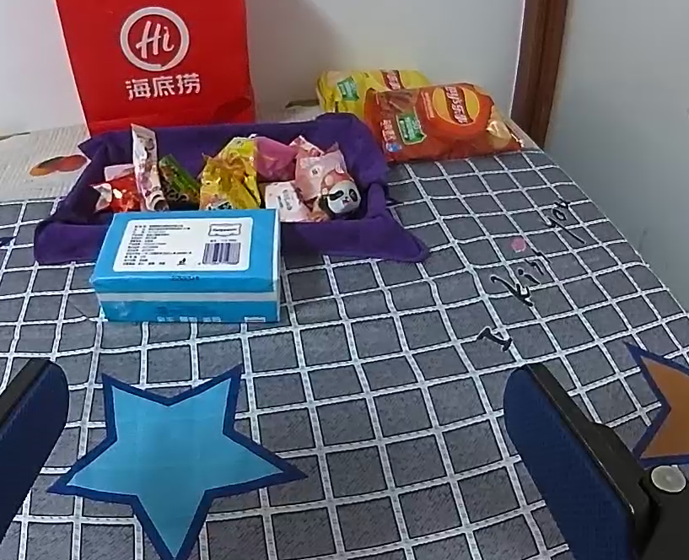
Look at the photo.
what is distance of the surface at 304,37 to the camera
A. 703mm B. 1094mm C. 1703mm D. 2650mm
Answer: A. 703mm
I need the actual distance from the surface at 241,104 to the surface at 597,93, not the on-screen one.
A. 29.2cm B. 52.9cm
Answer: B. 52.9cm
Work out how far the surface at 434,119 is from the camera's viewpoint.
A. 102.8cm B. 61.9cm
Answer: B. 61.9cm
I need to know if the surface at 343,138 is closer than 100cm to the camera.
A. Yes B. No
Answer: A. Yes
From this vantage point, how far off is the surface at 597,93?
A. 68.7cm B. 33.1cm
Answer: A. 68.7cm
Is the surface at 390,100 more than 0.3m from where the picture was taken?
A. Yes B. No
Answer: A. Yes
